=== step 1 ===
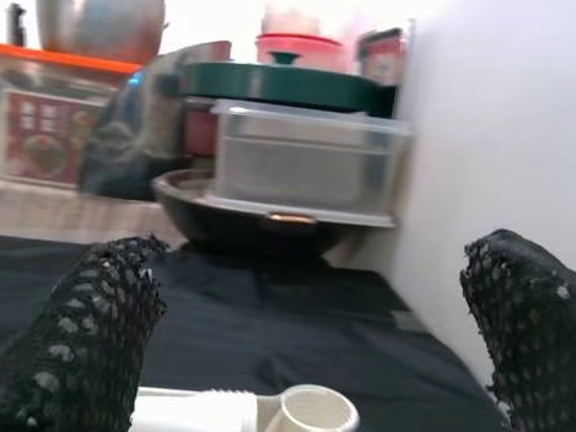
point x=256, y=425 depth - 11in
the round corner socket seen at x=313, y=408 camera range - 13in
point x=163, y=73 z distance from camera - 40in
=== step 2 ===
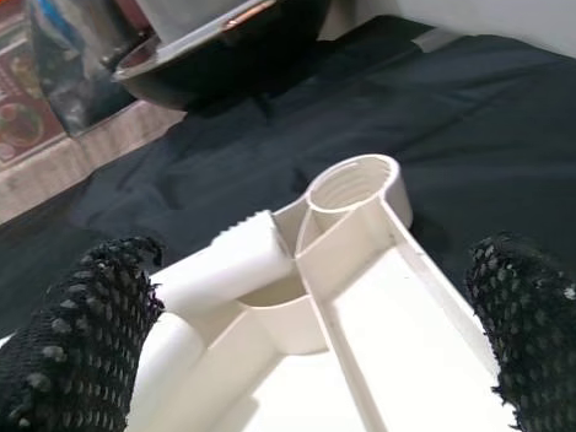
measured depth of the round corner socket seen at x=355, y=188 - 11in
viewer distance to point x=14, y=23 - 34in
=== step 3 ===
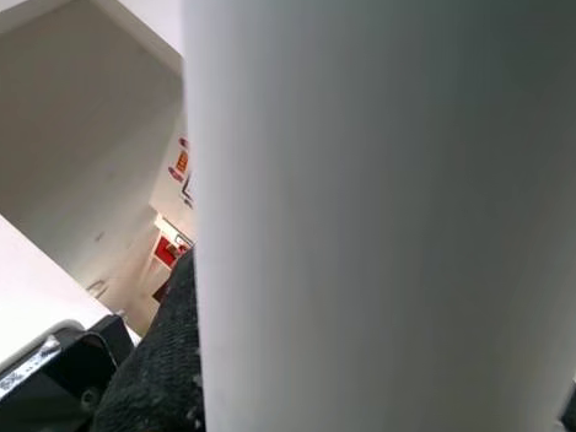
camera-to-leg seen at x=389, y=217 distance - 2in
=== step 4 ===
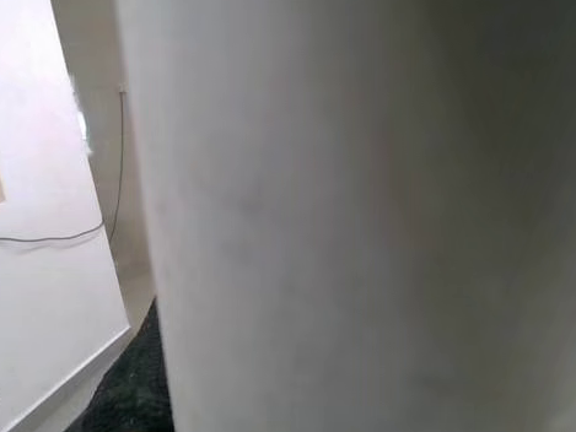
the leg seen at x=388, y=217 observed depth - 2in
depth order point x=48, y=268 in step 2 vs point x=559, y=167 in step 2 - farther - point x=48, y=268 in step 2
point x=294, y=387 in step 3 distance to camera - 2in
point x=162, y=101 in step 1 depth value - 41in
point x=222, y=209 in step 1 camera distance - 27in
